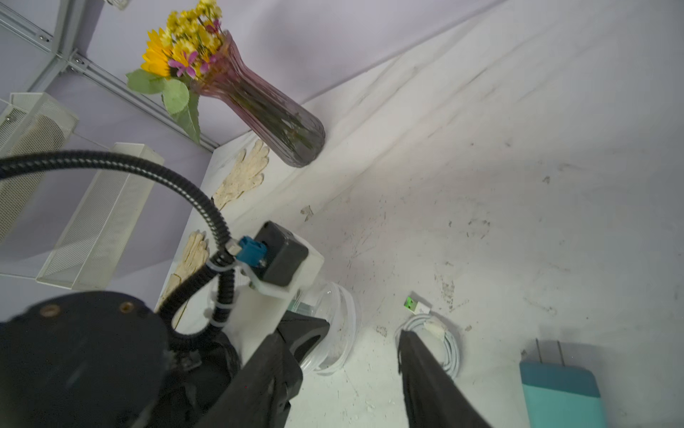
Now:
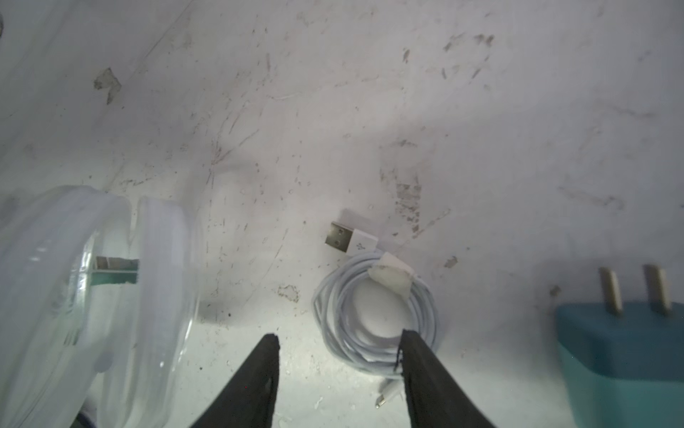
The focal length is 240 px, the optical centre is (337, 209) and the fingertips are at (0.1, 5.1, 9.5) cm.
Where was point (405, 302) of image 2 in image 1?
[442, 344]
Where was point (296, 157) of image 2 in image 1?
[393, 261]
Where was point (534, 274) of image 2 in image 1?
[512, 342]
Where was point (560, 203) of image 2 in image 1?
[524, 306]
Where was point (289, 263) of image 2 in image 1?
[384, 314]
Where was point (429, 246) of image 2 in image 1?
[457, 318]
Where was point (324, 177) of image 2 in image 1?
[406, 273]
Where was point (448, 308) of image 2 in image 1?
[465, 353]
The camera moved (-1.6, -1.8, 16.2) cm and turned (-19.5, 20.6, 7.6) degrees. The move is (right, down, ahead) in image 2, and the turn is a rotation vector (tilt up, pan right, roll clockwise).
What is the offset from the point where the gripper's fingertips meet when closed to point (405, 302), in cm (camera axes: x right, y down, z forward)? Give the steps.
Match in image 1: (442, 344)
Lens distortion: small, but non-square pixels can throw off triangulation
Estimated depth ≈ 12.2 cm
Right of the camera ≈ 3.5 cm
Down from the camera ≈ 4.4 cm
From the fingertips = (right, down, depth) − fingertips = (3.5, 4.4, 12.2) − (0.1, 5.1, 9.5) = (3.4, -0.7, 2.7) cm
Between the fingers? no
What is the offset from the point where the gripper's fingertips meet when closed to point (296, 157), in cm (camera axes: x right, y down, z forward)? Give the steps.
Match in image 1: (393, 261)
Lens distortion: small, but non-square pixels can throw off triangulation
Estimated depth ≈ 14.4 cm
Right of the camera ≈ -2.4 cm
Down from the camera ≈ -2.9 cm
From the fingertips = (right, down, depth) − fingertips = (-2.4, -2.9, 14.4) − (0.1, 5.1, 9.5) = (-2.5, -8.0, 4.9) cm
Between the fingers? no
